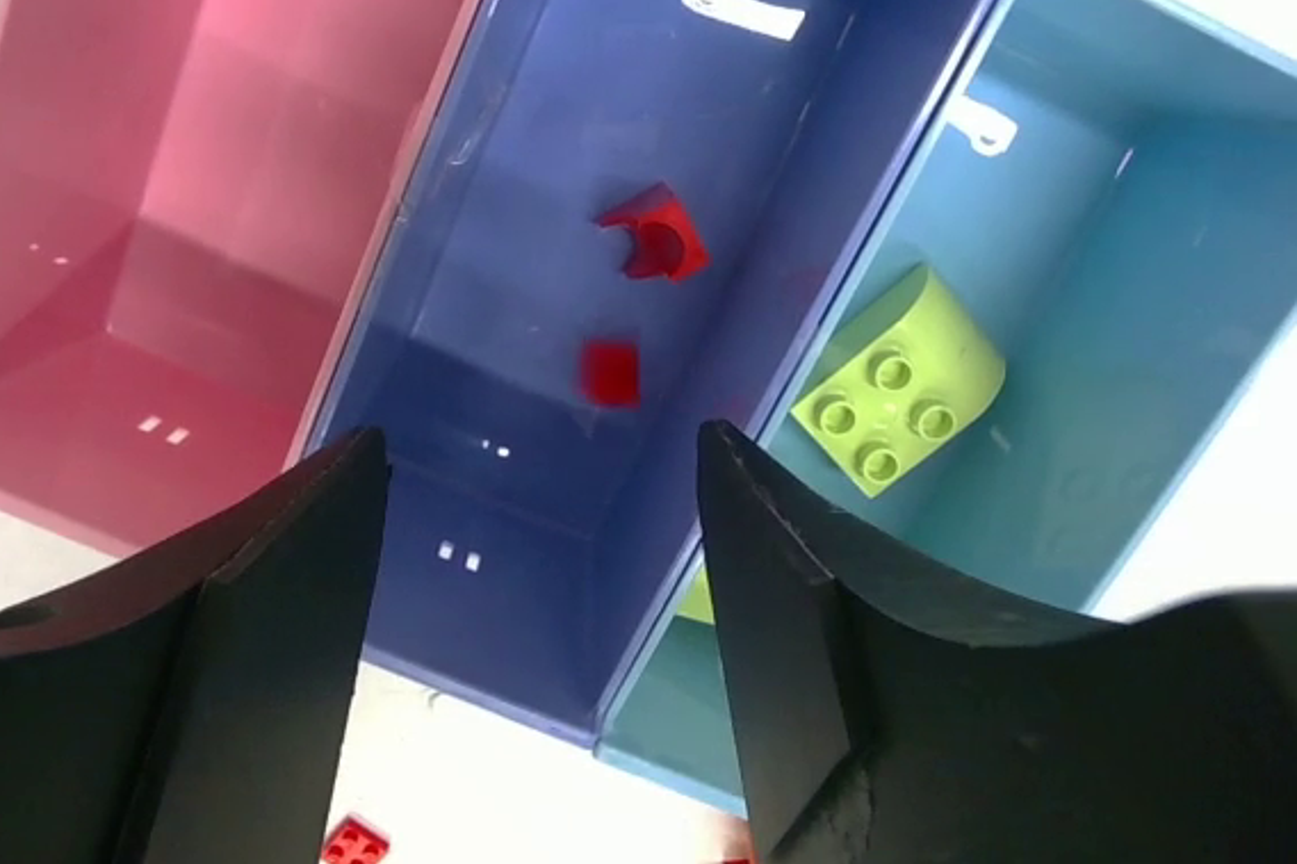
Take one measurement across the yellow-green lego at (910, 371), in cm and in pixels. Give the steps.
Physical size: about 4.6 cm
Edge pixels: (822, 445), (971, 322)
Size in the image = sqrt((971 - 822)^2 + (445 - 322)^2) = 193 px
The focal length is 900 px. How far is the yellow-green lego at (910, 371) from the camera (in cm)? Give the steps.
Distance from the camera = focal length * physical size / size in the image = 900 * 4.6 / 193 = 21.5 cm
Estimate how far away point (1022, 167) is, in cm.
21.3
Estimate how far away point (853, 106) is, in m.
0.180
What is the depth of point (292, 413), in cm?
23.6
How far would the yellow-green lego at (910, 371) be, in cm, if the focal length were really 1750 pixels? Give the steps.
Distance from the camera = focal length * physical size / size in the image = 1750 * 4.6 / 193 = 41.7 cm
